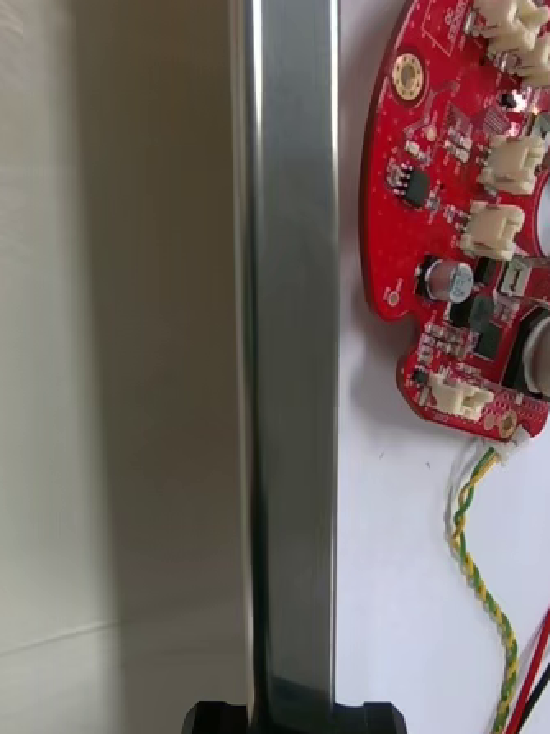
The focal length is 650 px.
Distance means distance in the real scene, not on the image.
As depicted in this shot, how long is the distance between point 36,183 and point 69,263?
0.47 inches

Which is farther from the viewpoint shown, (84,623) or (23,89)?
(84,623)

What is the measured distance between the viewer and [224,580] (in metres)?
0.127

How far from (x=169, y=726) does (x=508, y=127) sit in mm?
145

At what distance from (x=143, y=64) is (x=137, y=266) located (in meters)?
0.030

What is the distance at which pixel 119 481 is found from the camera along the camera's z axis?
0.112m

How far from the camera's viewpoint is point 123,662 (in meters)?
0.119

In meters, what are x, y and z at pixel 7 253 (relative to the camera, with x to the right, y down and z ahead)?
(-0.039, -0.017, 0.097)

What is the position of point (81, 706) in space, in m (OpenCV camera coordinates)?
(-0.036, 0.063, 0.116)

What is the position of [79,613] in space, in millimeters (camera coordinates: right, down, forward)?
(-35, 44, 113)

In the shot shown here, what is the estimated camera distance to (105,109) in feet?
0.329

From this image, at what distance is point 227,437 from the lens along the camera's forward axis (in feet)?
0.397

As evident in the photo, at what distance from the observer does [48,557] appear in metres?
0.108

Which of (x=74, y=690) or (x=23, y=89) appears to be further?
(x=74, y=690)

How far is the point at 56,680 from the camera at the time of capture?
0.371ft

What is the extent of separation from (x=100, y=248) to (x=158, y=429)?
32mm

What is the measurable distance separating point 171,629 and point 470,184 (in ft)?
0.362

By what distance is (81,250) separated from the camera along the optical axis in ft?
0.329

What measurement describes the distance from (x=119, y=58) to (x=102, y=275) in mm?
32

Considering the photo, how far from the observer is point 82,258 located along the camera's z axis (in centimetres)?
10.0
